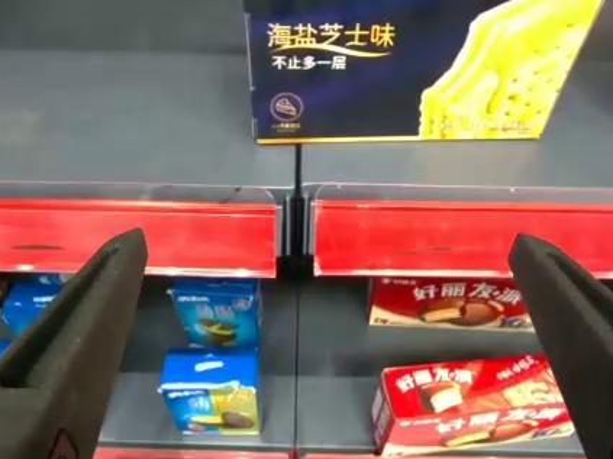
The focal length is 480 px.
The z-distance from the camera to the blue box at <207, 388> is 50 cm.
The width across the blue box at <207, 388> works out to 10 cm.
